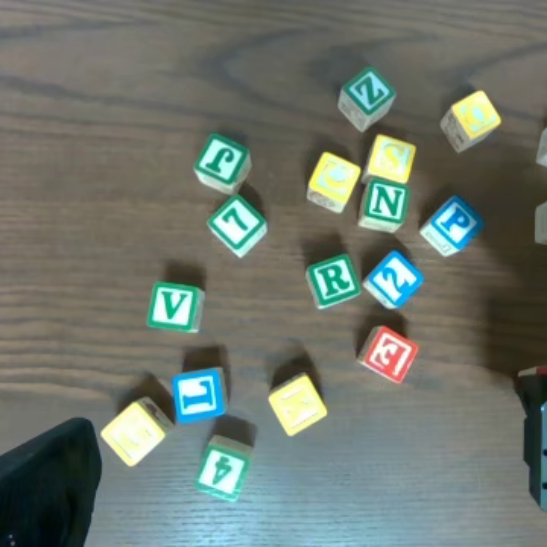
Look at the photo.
From the camera's view, which side of the yellow-faced cube at 137,430 should you push, left or right, to slide it away from the yellow cube at 295,400?
Right.
Would panning the wrist camera slightly left bring the yellow-faced cube at 137,430 nearer the image centre?
Yes.
